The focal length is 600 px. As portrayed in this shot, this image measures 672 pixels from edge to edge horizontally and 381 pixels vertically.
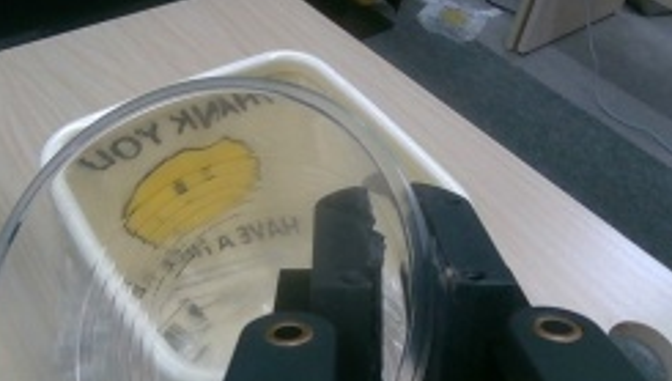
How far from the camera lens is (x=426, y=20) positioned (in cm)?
187.7

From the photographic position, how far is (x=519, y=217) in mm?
475

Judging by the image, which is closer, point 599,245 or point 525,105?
point 599,245

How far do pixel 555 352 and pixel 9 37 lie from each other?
4.752 feet

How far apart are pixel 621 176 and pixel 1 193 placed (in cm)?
142.1

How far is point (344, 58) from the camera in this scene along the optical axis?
1.962 ft

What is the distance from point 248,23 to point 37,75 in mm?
212

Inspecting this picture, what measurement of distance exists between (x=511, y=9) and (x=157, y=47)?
5.431 ft

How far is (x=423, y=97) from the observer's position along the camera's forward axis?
1.873 feet

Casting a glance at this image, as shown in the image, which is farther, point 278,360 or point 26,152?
point 26,152

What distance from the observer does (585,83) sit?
173.6 centimetres

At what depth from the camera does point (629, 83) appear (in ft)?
5.802

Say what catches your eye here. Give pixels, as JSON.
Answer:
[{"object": "cup wall", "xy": [163, 261]}, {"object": "small dark disc", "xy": [645, 352]}]

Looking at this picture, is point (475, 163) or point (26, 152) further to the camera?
point (475, 163)

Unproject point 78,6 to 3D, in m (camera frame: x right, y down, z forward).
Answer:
(-0.575, -0.410, 1.320)

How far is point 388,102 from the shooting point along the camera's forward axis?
558 mm

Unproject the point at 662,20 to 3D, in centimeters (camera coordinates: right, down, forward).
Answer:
(112.1, -58.5, 204.8)

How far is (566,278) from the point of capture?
43.8 cm
